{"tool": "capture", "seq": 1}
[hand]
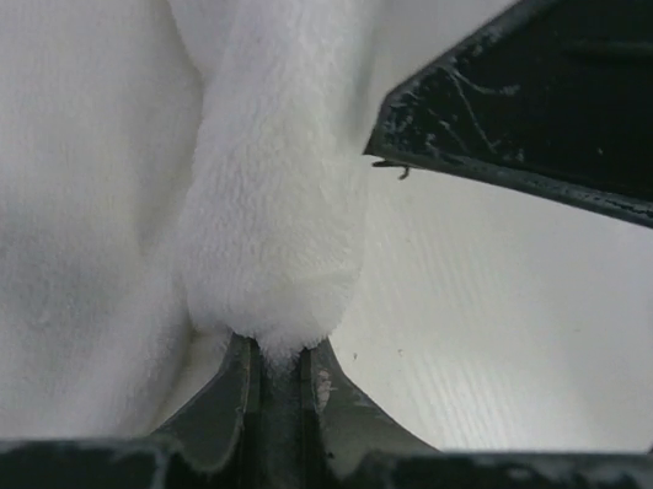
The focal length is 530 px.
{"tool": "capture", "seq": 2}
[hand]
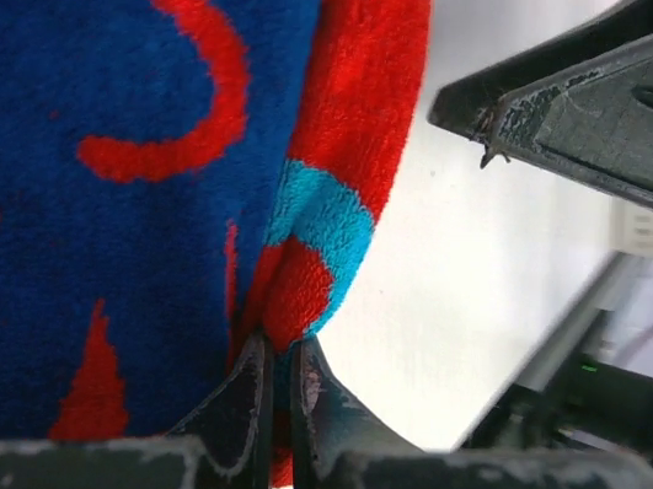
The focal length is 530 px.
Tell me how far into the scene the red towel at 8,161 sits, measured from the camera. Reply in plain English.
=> It's roughly 9.6cm from the lens.
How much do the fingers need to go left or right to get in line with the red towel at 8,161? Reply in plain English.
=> 5.0cm left.
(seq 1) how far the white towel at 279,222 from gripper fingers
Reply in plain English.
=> About 3.9cm.
